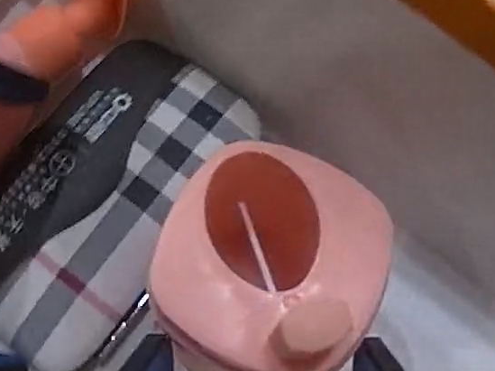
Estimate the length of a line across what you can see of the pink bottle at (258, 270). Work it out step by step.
True size ≈ 4.5 cm
Edge pixels: (164, 223), (369, 325)
Size in the image = √((369 − 164)² + (325 − 223)²) = 229 px
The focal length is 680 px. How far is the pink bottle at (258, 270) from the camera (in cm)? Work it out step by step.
Distance from the camera = focal length × true size / size in the image = 680 × 4.5 / 229 = 13.4 cm
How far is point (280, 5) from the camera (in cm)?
16.5
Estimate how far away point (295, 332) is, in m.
0.120
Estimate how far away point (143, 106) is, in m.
0.206
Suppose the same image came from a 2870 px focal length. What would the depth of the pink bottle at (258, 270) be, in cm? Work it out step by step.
Distance from the camera = focal length × true size / size in the image = 2870 × 4.5 / 229 = 56.4 cm
